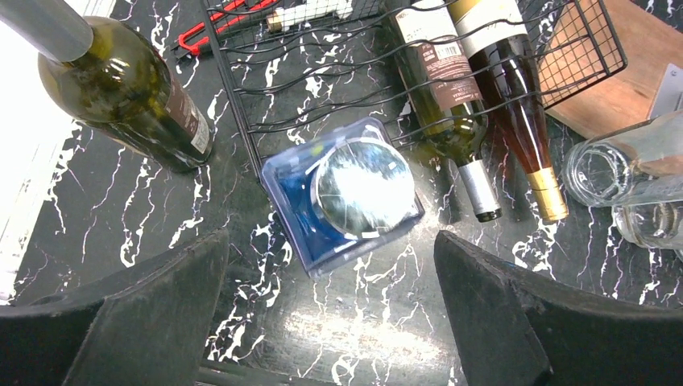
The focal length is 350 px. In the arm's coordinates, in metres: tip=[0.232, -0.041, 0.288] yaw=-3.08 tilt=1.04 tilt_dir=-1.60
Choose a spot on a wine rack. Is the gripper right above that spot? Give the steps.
Wine rack: pixel (250, 50)
Going straight down, the gripper lands at: (300, 246)
Offset right in the image ≈ -0.067 m
Offset up in the image ≈ 0.243 m
Image right, in the arm's axes = (cos(yaw), sin(yaw)) = (cos(-3.08), sin(-3.08)) = (-0.998, -0.062)
Image up, in the arm's axes = (-sin(yaw), cos(yaw)) = (0.062, -0.998)
Move = offset right × image right + offset up × image up = -0.067 × (-0.998, -0.062) + 0.243 × (0.062, -0.998) = (0.082, -0.238) m
New position = tip + move = (0.232, -0.041) + (0.082, -0.238) = (0.314, -0.279) m
Length of the move = √(0.082² + (-0.238)²) = 0.252 m
Lined up (within 0.02 m)? 0.252 ≥ 0.02, so no
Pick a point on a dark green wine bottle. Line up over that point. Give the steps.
Dark green wine bottle: pixel (109, 82)
Going straight down, the gripper lands at: (300, 246)
Offset right in the image ≈ -0.129 m
Offset up in the image ≈ 0.098 m
Image right, in the arm's axes = (cos(yaw), sin(yaw)) = (cos(-3.08), sin(-3.08)) = (-0.998, -0.062)
Image up, in the arm's axes = (-sin(yaw), cos(yaw)) = (0.062, -0.998)
Move = offset right × image right + offset up × image up = -0.129 × (-0.998, -0.062) + 0.098 × (0.062, -0.998) = (0.135, -0.090) m
New position = tip + move = (0.232, -0.041) + (0.135, -0.090) = (0.367, -0.131) m
Length of the move = √(0.135² + (-0.090)²) = 0.162 m
Already lined up (within 0.02 m)? 0.162 ≥ 0.02, so no
